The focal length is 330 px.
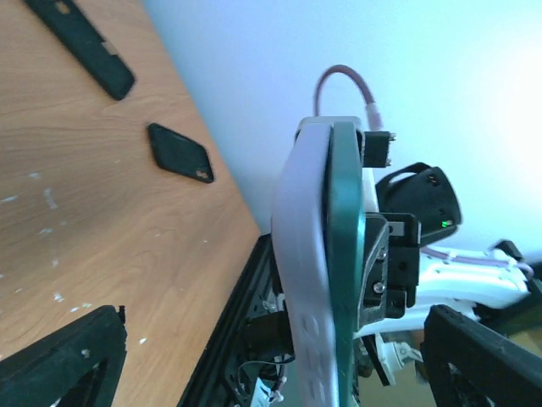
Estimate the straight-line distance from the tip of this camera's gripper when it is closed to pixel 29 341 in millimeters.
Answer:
242

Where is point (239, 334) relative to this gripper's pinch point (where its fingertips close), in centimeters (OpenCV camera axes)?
(-4.4, 15.7, 39.4)

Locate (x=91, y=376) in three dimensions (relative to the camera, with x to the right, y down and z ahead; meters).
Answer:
(-0.044, 0.043, 0.081)

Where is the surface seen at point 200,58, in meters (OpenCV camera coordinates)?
(-0.142, -0.303, 0.687)

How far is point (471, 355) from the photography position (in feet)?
0.231

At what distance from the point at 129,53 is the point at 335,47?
0.374 m

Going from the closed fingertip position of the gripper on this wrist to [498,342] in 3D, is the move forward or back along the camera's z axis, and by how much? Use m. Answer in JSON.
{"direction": "back", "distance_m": 0.028}

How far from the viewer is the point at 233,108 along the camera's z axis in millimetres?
709

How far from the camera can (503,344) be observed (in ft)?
0.218

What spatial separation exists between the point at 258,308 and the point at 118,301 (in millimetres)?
293

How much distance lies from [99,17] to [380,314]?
547 mm

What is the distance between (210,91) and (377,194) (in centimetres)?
51.8

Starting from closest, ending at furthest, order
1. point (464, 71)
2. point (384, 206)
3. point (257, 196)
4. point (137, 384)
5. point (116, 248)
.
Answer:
point (384, 206) < point (137, 384) < point (116, 248) < point (464, 71) < point (257, 196)

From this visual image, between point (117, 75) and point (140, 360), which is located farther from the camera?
point (117, 75)

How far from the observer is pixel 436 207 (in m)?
0.270

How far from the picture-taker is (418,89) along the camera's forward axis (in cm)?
63.6

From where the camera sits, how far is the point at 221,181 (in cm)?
66.5

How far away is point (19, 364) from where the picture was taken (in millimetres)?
61

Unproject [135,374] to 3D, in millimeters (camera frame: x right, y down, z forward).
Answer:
(-128, 163, 315)

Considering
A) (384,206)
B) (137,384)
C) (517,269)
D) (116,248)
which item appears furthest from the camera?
(517,269)

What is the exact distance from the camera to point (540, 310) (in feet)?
1.253

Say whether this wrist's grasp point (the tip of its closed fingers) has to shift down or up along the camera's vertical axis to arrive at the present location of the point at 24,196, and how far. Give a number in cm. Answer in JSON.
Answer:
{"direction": "up", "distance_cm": 4.2}

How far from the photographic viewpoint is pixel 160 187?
0.466 metres

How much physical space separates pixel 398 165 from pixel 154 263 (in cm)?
52.8

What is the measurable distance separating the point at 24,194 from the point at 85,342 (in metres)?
0.268

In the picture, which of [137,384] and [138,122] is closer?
[137,384]

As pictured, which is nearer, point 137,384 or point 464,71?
point 137,384
